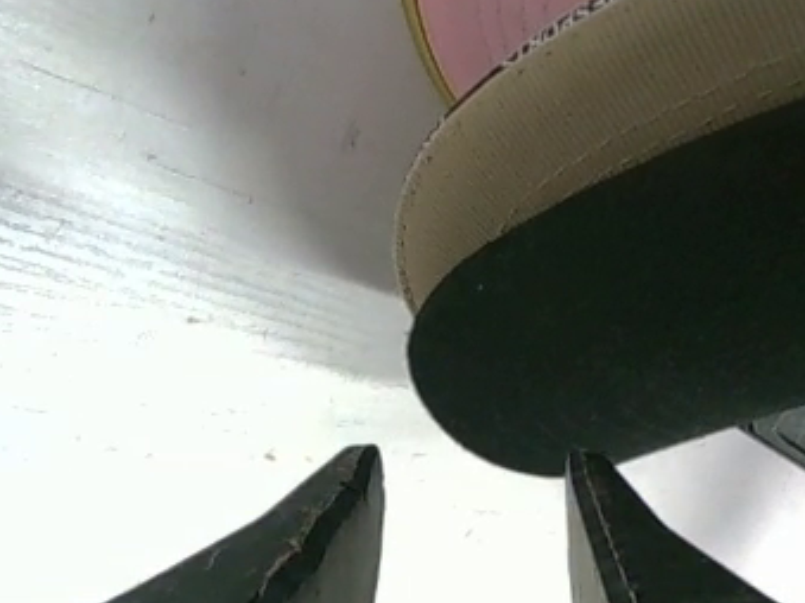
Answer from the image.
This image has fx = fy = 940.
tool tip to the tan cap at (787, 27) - 79 mm
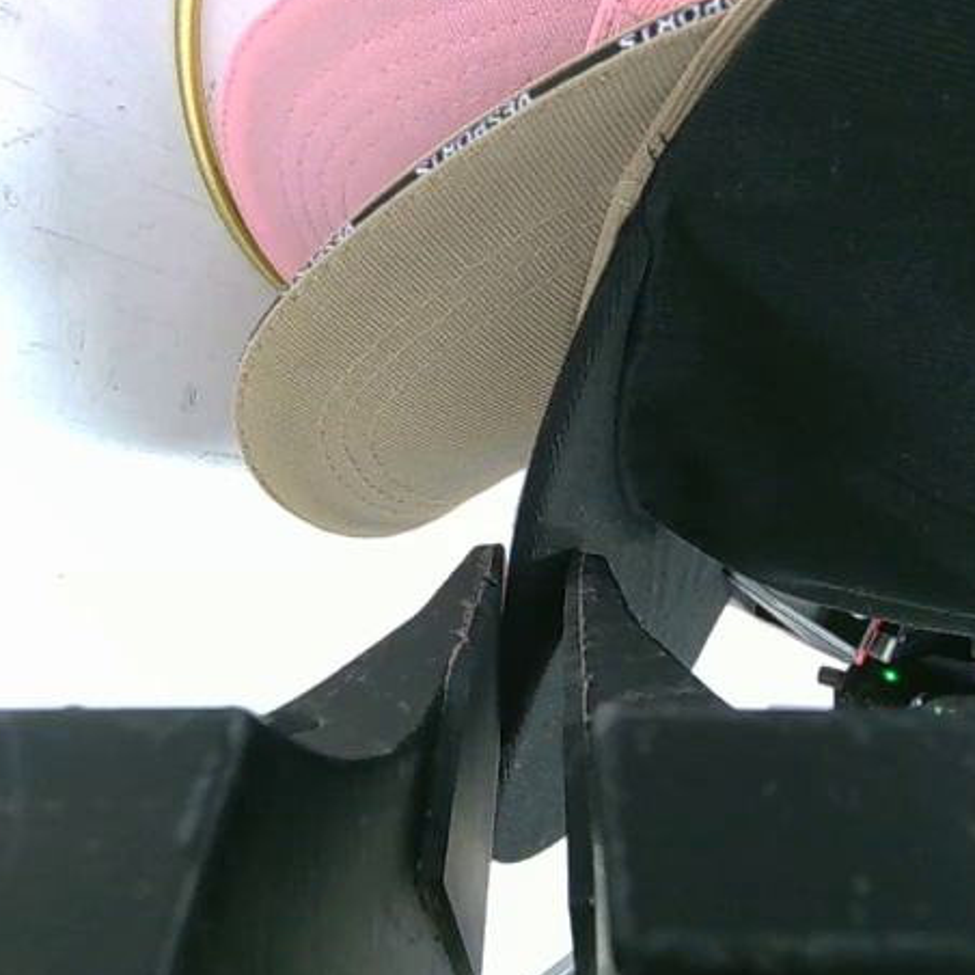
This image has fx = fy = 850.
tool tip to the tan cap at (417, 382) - 39 mm
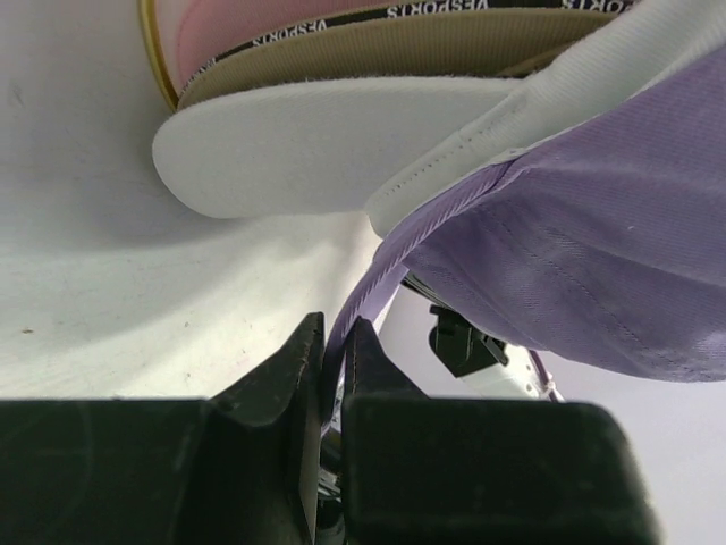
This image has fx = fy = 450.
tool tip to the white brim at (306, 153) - 57 mm
